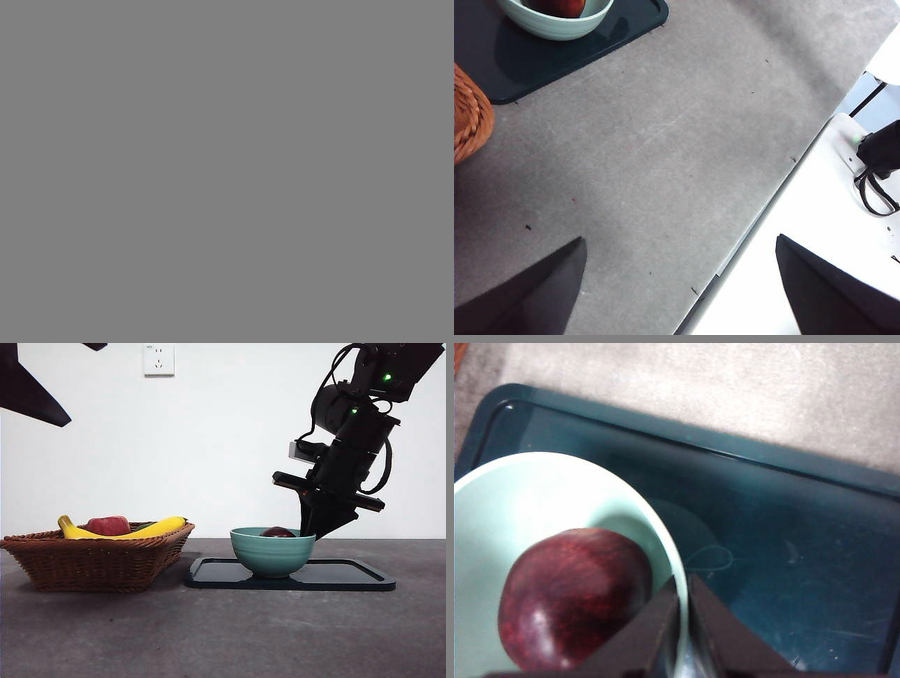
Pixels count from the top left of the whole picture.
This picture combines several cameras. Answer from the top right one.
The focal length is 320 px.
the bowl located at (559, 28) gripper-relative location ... Left by 11.3 cm, up by 8.9 cm, forward by 21.1 cm
